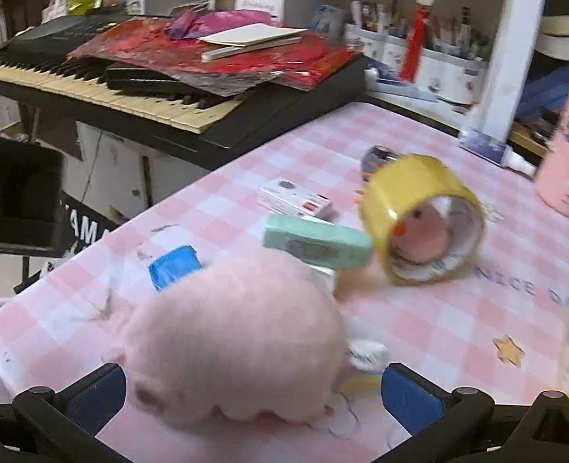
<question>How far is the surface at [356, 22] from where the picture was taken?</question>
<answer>70 cm.</answer>
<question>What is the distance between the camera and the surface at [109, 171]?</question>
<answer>120 cm.</answer>
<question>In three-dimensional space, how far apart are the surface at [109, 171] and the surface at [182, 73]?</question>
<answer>88 cm.</answer>
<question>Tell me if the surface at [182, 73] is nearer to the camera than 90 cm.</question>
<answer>Yep.</answer>
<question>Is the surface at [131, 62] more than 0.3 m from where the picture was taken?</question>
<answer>Yep.</answer>
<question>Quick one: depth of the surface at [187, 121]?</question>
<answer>43 cm.</answer>
